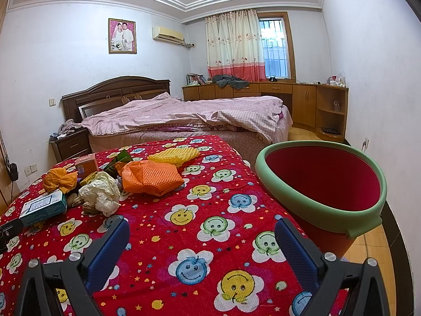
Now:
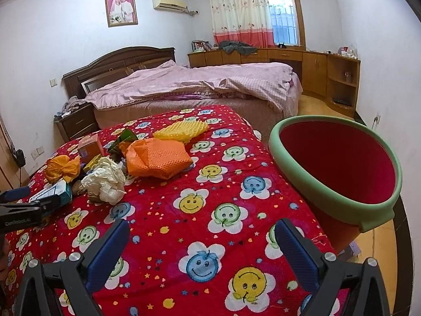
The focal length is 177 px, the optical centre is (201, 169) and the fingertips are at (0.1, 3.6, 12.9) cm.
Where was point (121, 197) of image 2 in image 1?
[115, 210]
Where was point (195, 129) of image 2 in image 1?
[187, 154]
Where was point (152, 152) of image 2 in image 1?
[146, 171]
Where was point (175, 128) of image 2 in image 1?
[168, 153]
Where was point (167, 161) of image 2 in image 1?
[160, 179]
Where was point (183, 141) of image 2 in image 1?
[175, 164]
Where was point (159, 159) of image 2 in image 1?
[152, 177]
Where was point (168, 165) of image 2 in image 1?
[161, 183]
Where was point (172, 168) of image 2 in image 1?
[165, 186]
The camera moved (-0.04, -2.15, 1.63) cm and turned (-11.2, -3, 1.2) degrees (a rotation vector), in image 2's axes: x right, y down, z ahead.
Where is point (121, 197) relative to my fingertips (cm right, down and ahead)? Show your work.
In image 1: (115, 210)
Lens distortion: too large to triangulate
Depth ≈ 19.9 cm
Right of the camera ≈ -9.8 cm
Down from the camera ≈ 3.5 cm
From the fingertips = (right, down, depth) - fingertips = (-9.8, 3.5, 19.9) - (0.1, 3.6, 12.9) = (-9.9, -0.1, 7.0) cm
Between the fingers? no
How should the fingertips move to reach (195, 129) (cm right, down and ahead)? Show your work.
In image 1: (187, 154)
Lens distortion: too large to triangulate
Depth ≈ 30.7 cm
Right of the camera ≈ -1.0 cm
Down from the camera ≈ -7.2 cm
From the fingertips = (right, down, depth) - fingertips = (-1.0, -7.2, 30.7) - (0.1, 3.6, 12.9) = (-1.1, -10.8, 17.8) cm
Between the fingers? no
